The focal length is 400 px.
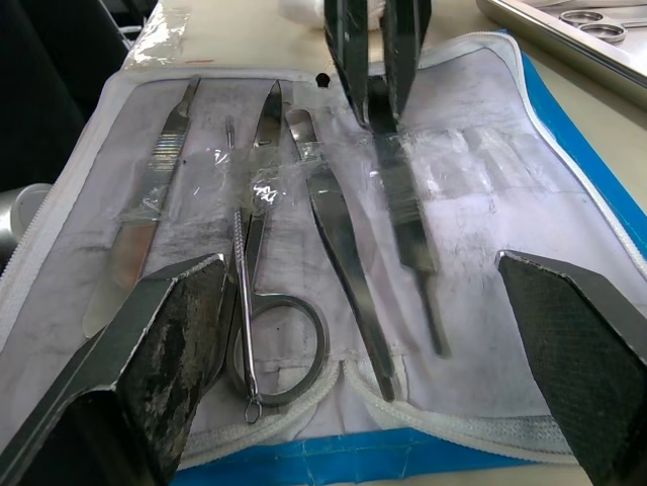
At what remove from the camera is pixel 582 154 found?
4.95 inches

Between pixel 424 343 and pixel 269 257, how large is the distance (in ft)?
0.145

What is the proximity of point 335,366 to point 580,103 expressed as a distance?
0.458 ft

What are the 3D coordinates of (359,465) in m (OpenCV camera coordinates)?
(0.006, 0.042, 0.073)

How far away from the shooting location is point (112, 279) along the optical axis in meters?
0.103

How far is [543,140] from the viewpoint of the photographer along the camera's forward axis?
127 millimetres

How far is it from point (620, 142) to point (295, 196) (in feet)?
0.360

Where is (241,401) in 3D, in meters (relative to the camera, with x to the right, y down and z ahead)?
(-0.017, 0.033, 0.081)

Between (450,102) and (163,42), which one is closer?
(450,102)

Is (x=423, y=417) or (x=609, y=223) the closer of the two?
(x=423, y=417)

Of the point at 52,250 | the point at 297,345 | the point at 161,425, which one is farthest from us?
the point at 52,250

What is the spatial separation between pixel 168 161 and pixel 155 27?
0.598 ft

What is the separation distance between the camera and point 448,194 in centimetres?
11.5

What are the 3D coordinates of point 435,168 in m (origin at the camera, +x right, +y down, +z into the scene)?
(0.034, -0.021, 0.123)

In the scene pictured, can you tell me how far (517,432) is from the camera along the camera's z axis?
73mm

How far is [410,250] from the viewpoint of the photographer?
0.103 meters

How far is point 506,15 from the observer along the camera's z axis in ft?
0.690

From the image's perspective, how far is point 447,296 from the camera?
9.3 cm

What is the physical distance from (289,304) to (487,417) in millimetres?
48

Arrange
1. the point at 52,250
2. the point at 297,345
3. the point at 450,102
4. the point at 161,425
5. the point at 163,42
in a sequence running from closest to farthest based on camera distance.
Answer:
the point at 161,425
the point at 297,345
the point at 52,250
the point at 450,102
the point at 163,42

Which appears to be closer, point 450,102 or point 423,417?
point 423,417

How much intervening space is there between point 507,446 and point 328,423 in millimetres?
33

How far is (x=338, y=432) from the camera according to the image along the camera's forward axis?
7.6 centimetres
